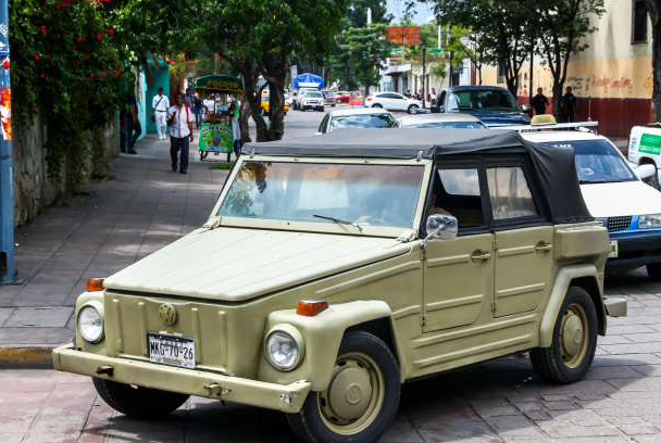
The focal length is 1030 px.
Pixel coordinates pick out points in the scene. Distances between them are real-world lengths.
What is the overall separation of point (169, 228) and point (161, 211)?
6.78ft

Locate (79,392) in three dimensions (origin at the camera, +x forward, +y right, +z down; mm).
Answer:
(6929, -1696, 1159)

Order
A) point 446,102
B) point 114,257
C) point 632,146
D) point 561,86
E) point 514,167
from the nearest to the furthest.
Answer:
point 514,167 < point 114,257 < point 632,146 < point 446,102 < point 561,86

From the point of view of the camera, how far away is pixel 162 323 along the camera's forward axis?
18.0 feet

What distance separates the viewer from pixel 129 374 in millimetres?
5552

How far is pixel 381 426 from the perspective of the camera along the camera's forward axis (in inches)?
220

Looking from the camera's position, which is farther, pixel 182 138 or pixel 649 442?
pixel 182 138

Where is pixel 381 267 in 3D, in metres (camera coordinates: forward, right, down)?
(5.70, 0.28, 0.26)

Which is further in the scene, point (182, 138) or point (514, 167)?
point (182, 138)

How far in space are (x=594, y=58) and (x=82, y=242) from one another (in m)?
28.2

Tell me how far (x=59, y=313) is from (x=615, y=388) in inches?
183

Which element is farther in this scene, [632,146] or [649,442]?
[632,146]

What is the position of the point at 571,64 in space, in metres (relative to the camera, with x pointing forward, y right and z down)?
(39.93, 9.34, -6.09)

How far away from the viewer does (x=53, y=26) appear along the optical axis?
41.7ft

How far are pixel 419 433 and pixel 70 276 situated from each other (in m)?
5.58

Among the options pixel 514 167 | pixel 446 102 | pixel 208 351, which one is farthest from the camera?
pixel 446 102

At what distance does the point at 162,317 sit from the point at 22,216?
9.09 metres

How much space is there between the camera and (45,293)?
9.61 metres

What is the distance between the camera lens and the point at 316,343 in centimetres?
514

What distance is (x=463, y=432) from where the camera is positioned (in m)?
6.04

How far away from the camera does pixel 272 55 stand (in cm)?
2626

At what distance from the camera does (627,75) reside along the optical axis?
112 feet

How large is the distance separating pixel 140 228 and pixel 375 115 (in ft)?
26.3
